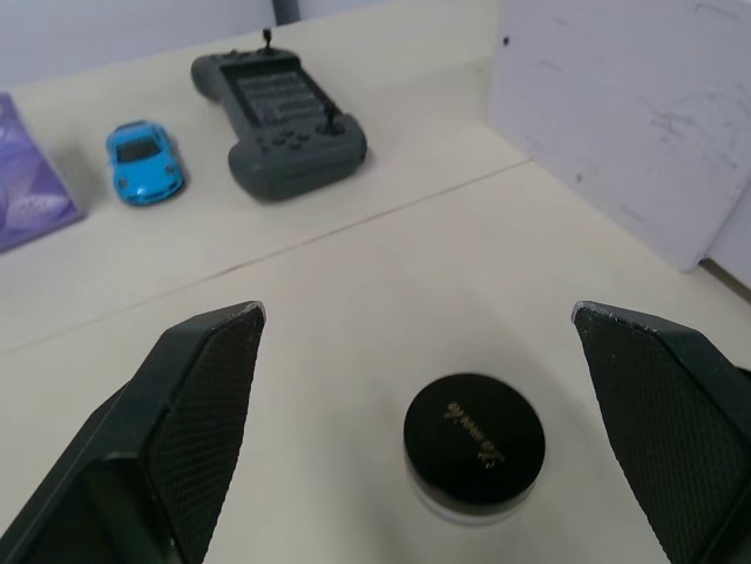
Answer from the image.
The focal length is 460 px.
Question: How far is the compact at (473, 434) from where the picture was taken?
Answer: 16.7 centimeters

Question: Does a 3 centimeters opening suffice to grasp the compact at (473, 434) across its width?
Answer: No

